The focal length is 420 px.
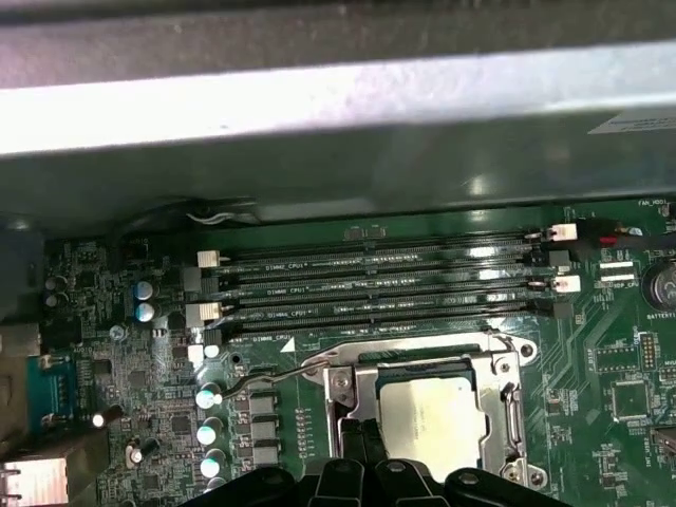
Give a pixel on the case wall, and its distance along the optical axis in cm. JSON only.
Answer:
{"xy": [317, 95], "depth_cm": 3.3}

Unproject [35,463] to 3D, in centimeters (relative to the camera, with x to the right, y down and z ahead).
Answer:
(-10.9, 7.4, 14.9)

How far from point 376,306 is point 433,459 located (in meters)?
0.07

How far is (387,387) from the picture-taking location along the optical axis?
0.566ft

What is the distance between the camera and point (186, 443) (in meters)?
0.18

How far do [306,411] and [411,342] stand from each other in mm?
54

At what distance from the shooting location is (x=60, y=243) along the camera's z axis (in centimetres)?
18.0

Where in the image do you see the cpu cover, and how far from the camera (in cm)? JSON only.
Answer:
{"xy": [510, 427], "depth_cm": 17.5}

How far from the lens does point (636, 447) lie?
18.2cm

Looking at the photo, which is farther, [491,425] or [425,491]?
[491,425]

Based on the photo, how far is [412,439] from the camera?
0.17 m

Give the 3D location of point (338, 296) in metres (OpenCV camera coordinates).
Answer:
(0.000, 0.016, 0.179)

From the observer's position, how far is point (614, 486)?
0.594ft

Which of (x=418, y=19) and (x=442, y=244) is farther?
(x=442, y=244)

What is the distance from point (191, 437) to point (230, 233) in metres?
0.09

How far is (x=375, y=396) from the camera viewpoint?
6.79 inches

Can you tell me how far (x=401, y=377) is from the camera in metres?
0.17

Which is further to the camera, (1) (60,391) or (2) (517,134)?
(1) (60,391)

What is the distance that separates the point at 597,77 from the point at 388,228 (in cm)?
14.7

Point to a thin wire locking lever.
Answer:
(277,377)
